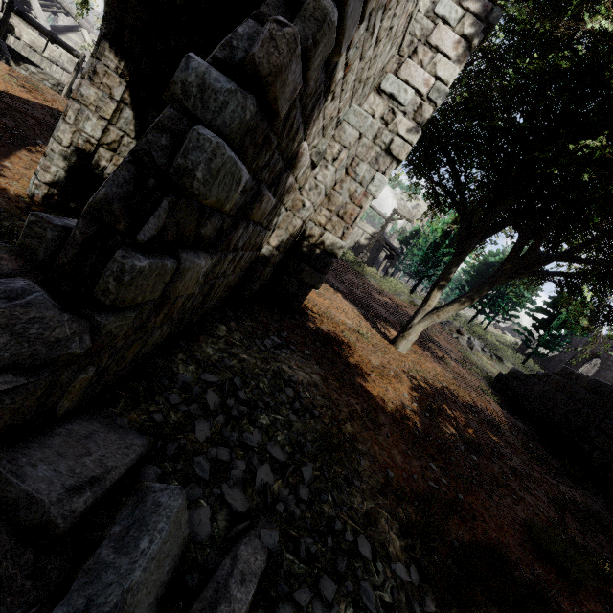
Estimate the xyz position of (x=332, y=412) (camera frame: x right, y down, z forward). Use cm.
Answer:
(38, 153, 444)

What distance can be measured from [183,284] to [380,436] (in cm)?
369

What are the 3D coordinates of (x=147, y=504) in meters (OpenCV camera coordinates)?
(-0.91, 1.13, 1.75)

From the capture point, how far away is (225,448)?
2852 millimetres

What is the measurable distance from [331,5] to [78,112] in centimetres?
464

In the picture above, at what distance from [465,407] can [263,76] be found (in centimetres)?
852

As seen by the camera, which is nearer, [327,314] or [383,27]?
[383,27]

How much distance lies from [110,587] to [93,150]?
19.6ft

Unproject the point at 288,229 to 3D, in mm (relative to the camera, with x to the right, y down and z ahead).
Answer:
(-322, -1401, 5570)

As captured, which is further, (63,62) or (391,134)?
(63,62)

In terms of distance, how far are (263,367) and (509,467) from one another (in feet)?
18.7

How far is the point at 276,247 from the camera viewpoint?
5617 millimetres

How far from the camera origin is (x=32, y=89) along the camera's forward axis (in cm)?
858

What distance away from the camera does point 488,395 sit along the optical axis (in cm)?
1008

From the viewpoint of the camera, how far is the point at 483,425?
7.77 metres

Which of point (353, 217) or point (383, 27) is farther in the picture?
point (353, 217)

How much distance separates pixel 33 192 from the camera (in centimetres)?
491

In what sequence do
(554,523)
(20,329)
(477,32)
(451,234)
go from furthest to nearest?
(451,234), (477,32), (554,523), (20,329)

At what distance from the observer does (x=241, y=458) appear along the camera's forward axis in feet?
9.60

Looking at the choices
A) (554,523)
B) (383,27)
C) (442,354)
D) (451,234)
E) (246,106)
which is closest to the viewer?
(246,106)

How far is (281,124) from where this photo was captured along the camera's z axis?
9.07ft

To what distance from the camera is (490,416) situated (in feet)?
28.6

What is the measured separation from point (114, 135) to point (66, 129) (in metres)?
0.79
